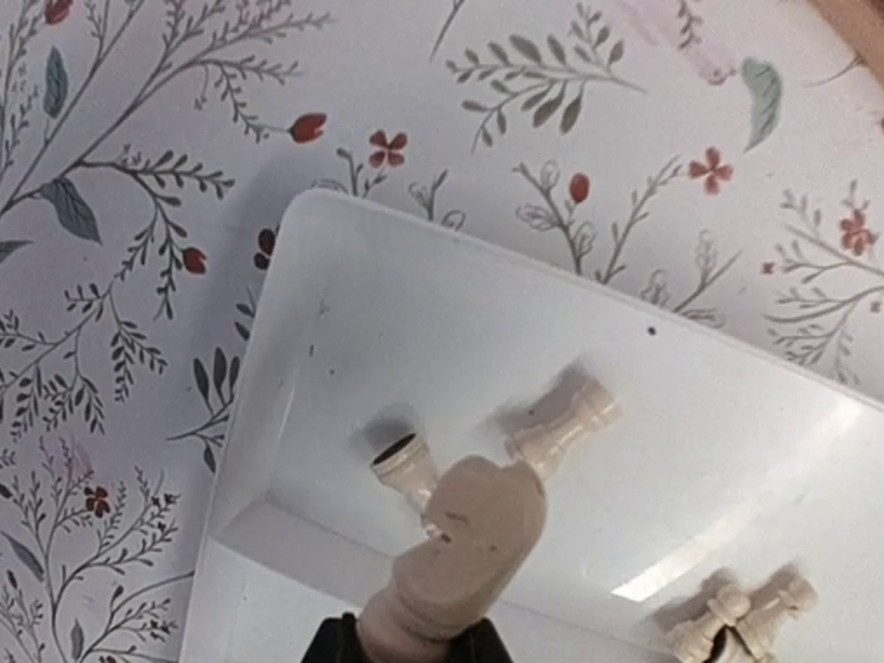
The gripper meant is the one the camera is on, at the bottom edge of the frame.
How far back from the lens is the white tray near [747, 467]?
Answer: 151 mm
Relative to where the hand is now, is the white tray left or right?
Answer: Right
